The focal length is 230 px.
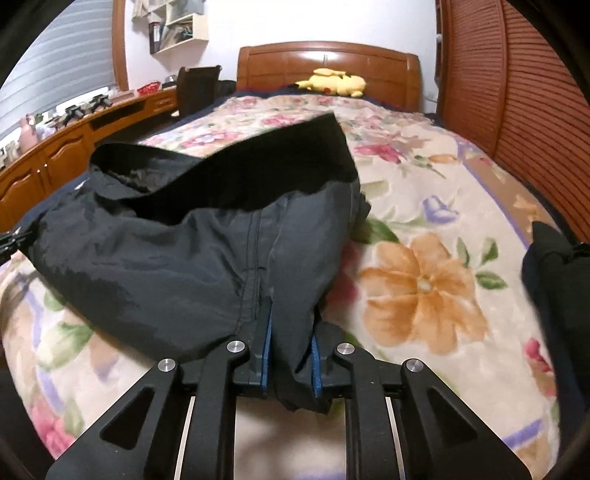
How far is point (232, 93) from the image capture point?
1.60 meters

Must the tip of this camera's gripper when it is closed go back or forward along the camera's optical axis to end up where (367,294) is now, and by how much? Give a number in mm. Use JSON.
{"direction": "forward", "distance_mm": 71}

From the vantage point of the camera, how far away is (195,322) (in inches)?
5.38

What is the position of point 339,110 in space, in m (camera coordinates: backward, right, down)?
(-1.106, 0.286, -0.763)

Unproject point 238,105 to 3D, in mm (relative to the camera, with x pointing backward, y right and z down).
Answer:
(-1273, -334, -919)

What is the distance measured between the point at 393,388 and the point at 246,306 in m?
0.11

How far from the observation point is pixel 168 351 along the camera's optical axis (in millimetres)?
128

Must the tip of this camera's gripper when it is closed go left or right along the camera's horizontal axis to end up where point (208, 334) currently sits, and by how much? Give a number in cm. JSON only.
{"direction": "left", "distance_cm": 5.3}

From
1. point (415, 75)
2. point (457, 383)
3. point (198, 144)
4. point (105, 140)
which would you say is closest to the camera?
point (457, 383)

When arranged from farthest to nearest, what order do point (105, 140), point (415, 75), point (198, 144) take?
1. point (415, 75)
2. point (105, 140)
3. point (198, 144)

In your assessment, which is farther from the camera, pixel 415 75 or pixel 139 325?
pixel 415 75

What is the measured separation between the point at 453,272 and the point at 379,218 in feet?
0.41

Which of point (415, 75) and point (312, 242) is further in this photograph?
point (415, 75)

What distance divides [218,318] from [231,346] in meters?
0.07

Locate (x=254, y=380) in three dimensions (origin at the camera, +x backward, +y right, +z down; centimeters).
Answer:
(-6.3, -1.1, 4.3)

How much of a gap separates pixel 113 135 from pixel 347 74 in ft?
5.70

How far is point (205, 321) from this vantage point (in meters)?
0.14

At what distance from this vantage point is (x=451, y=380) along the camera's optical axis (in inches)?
4.86

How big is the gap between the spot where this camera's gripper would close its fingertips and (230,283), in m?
0.05

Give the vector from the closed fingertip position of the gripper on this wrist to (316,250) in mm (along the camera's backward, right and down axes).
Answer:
(-10, 16, -33)

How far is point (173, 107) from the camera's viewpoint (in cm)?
147.1

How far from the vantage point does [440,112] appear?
1.06 metres

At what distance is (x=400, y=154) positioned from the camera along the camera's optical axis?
1.634 feet

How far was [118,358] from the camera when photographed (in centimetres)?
13.6

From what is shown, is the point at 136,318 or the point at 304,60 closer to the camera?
the point at 136,318

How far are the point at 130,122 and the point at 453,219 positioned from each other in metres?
1.79

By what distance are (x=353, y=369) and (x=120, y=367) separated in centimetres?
18.6
